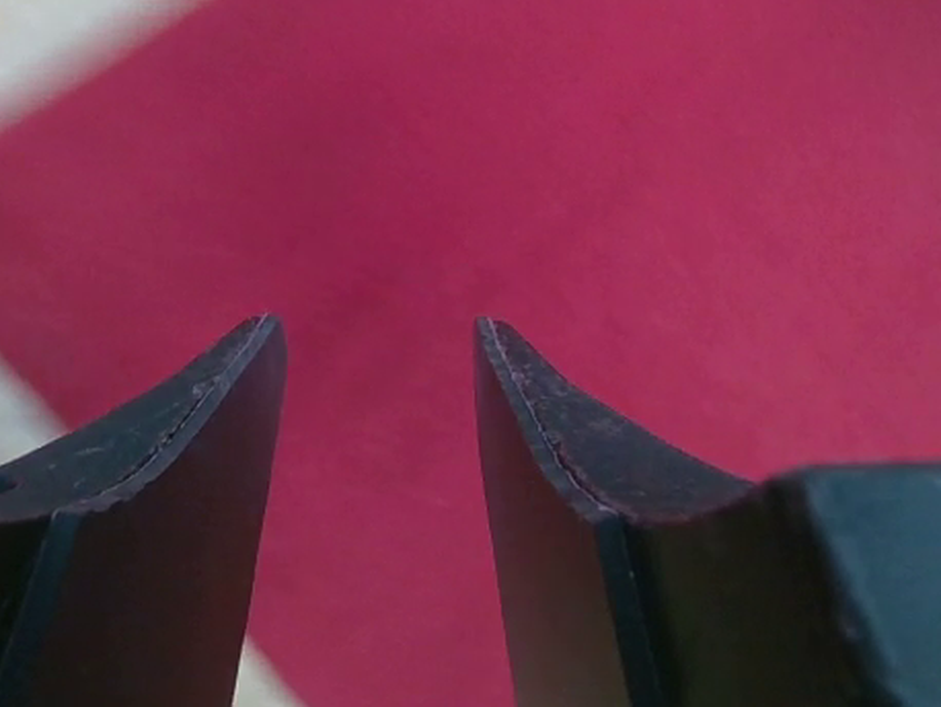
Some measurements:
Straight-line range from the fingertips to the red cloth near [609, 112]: 6.1 inches.
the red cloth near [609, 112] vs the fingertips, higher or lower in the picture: Higher.
